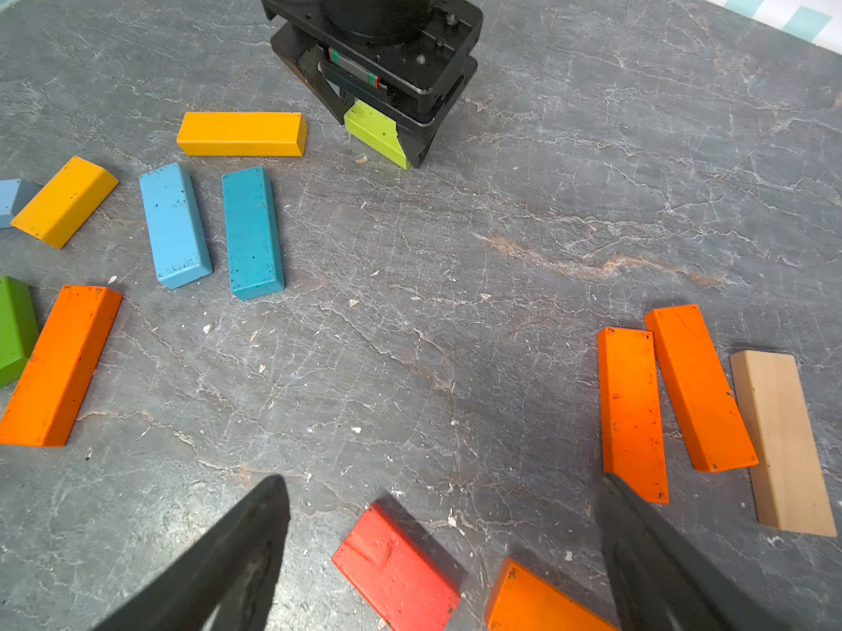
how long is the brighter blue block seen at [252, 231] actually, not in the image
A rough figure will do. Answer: 9 cm.
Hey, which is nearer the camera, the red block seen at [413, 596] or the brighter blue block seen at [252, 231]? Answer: The red block.
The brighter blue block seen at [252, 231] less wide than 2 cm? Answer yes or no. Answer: No.
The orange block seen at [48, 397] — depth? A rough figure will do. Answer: 21 cm.
